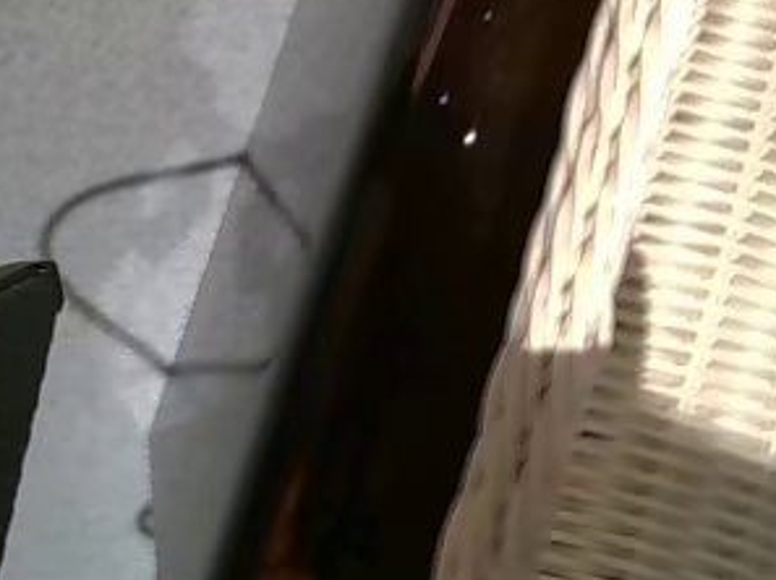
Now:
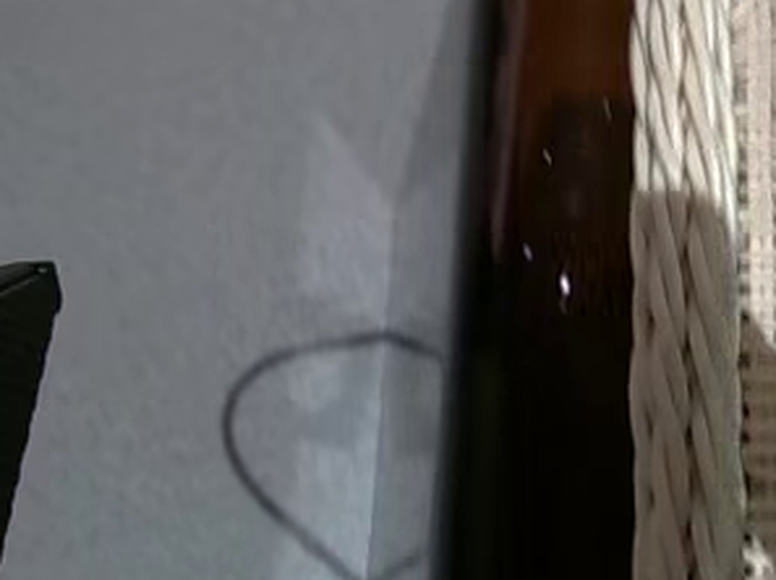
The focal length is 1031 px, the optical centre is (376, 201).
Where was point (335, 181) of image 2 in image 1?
out of view
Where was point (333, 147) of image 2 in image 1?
out of view
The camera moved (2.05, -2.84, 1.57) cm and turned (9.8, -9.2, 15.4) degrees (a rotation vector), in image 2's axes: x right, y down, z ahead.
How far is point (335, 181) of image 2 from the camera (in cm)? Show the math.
In image 1: out of view, so can't triangulate
Depth by eye ≈ 54.6 cm
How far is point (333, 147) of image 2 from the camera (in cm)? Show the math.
In image 1: out of view, so can't triangulate
Depth by eye ≈ 55.1 cm
